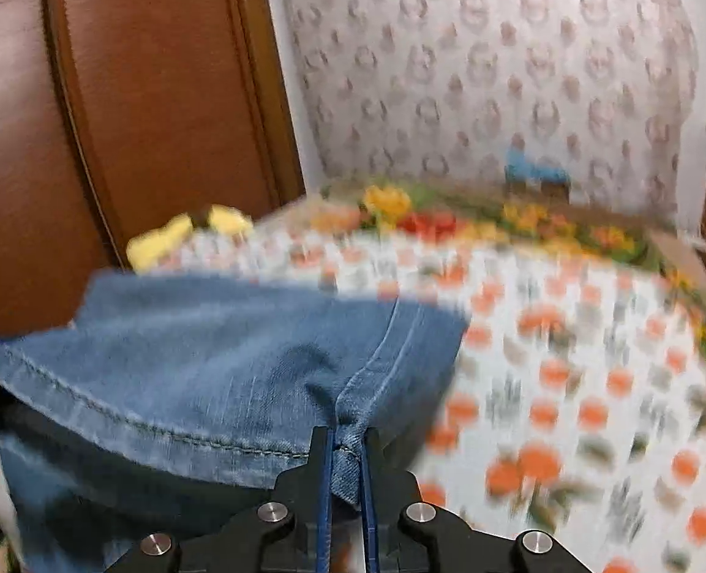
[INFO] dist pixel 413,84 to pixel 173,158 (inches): 55
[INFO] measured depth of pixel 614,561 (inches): 5
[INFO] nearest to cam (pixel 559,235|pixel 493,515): pixel 493,515
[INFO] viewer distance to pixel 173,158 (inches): 40
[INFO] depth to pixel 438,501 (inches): 7
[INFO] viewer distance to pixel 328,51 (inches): 77
